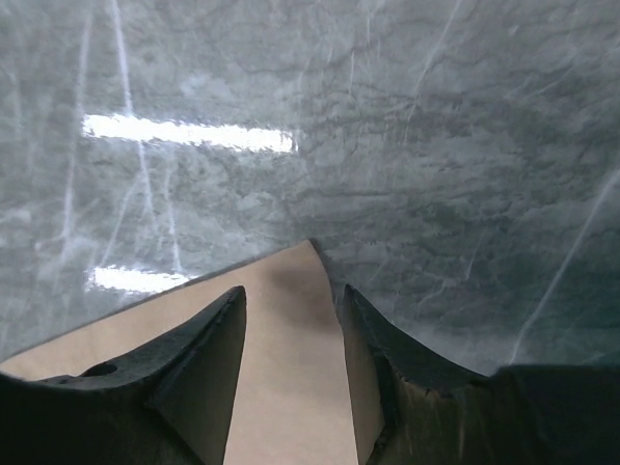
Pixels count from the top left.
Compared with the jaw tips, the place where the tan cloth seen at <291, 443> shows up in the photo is lower.
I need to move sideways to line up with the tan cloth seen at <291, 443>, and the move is 0.2 centimetres to the left.
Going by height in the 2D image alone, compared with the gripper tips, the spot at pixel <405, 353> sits lower.
